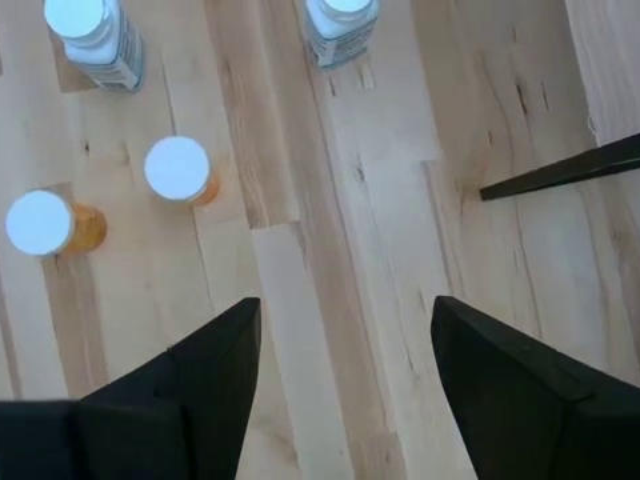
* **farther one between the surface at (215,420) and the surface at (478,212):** The surface at (478,212)
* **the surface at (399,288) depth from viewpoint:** 37.2 cm
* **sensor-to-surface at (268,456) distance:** 36.1 cm
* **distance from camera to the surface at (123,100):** 36.4 cm
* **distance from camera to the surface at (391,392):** 36.8 cm
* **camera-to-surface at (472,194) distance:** 37.9 cm
